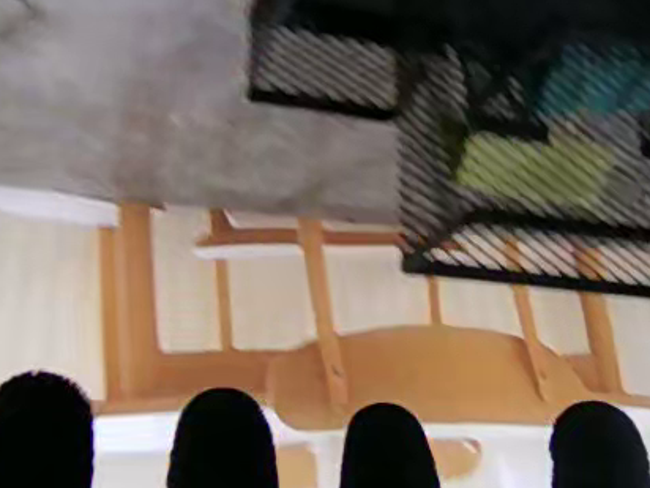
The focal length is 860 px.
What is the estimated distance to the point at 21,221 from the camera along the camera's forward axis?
45.6 centimetres

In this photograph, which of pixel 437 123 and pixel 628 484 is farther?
pixel 437 123

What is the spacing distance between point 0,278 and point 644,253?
1.016 ft

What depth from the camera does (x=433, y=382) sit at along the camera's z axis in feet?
1.487

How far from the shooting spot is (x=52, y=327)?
43.4 cm

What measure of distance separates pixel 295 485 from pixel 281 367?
0.195 feet

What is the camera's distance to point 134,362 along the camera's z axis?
0.433 metres

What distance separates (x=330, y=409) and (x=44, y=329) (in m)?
0.141

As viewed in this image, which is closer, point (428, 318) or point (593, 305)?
point (428, 318)

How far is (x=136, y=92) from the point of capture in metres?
0.360

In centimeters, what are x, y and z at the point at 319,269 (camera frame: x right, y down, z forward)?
(-0.1, 1.3, 48.1)

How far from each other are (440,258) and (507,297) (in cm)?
25.1

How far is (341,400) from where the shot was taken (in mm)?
438

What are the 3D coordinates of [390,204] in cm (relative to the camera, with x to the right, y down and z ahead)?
(3.8, -2.2, 47.3)

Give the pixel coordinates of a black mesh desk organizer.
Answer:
(600, 48)

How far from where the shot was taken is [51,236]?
0.456m

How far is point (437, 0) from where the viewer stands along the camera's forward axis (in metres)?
0.263

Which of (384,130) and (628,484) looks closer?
(628,484)
